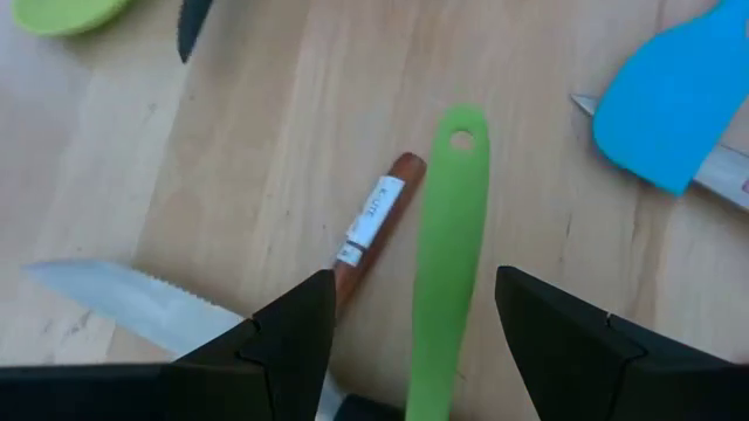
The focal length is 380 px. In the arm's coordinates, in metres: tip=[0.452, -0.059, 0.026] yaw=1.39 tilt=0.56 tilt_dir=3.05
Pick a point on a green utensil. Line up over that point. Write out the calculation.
Green utensil: pixel (453, 214)
Spot straight below the gripper: (412, 280)
Gap right in the picture ~ 0.011 m
Gap up in the picture ~ 0.016 m
Picture right, in the arm's axes = (cos(yaw), sin(yaw)) = (cos(1.39), sin(1.39)) = (0.180, 0.984)
Picture up, in the arm's axes = (-sin(yaw), cos(yaw)) = (-0.984, 0.180)
Move = gap right * picture right + gap up * picture up = 0.011 * (0.180, 0.984) + 0.016 * (-0.984, 0.180) = (-0.014, 0.014) m
New position = tip + move = (0.452, -0.059) + (-0.014, 0.014) = (0.438, -0.045) m
Length of the move = sqrt((-0.014)**2 + 0.014**2) = 0.01980 m
Lined up already (within 0.02 m)? 0.01980 < 0.02, so yes
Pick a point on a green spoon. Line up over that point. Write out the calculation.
Green spoon: pixel (53, 18)
Spot straight below the gripper: (412, 280)
Gap right in the picture ~ -0.152 m
Gap up in the picture ~ 0.115 m
Picture right, in the arm's axes = (cos(yaw), sin(yaw)) = (cos(1.39), sin(1.39)) = (0.180, 0.984)
Picture up, in the arm's axes = (-sin(yaw), cos(yaw)) = (-0.984, 0.180)
Move = gap right * picture right + gap up * picture up = -0.152 * (0.180, 0.984) + 0.115 * (-0.984, 0.180) = (-0.141, -0.129) m
New position = tip + move = (0.452, -0.059) + (-0.141, -0.129) = (0.311, -0.188) m
Length of the move = sqrt((-0.141)**2 + (-0.129)**2) = 0.191 m
Lined up already (within 0.02 m)? 0.191 >= 0.02, so no
